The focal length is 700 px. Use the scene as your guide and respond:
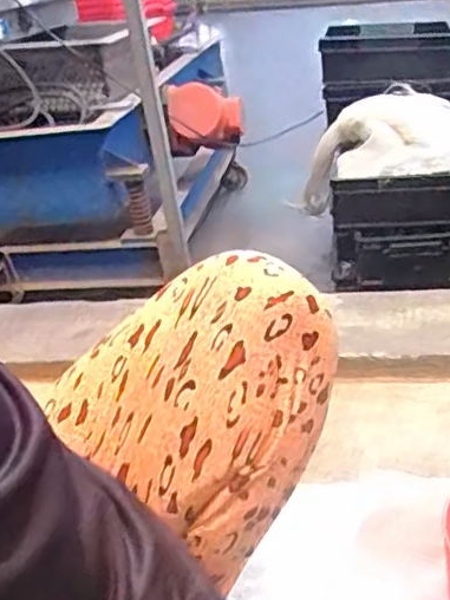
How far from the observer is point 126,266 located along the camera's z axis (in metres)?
1.587

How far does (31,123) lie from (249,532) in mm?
1344

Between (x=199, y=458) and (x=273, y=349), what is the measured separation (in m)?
0.072

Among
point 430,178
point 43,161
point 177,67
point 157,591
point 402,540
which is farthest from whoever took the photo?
point 177,67

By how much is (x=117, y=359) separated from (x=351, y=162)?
1131mm

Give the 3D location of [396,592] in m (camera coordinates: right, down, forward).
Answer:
(0.153, 0.262, 0.605)

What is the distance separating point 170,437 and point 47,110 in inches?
51.70

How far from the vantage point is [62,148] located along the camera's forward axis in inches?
59.87

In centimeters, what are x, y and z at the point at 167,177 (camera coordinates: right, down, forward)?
(-11.8, -25.8, 150.9)

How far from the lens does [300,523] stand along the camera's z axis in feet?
2.161

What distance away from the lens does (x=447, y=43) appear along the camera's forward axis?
1561 mm

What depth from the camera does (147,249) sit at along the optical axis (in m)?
1.560

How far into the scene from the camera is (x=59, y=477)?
0.260 meters

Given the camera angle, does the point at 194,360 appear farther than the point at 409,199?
No

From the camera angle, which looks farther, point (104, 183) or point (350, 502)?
point (104, 183)

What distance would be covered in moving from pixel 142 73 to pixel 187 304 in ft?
3.820

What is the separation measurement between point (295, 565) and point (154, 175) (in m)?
1.025

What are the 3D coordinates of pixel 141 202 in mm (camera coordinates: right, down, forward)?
(-174, -207, 1522)

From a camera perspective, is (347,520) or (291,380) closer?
(291,380)

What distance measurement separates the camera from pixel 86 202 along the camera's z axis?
1562 mm

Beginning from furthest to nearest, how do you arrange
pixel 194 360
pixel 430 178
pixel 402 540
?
1. pixel 430 178
2. pixel 402 540
3. pixel 194 360

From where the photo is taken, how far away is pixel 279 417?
387 millimetres

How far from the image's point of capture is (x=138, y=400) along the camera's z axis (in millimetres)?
386
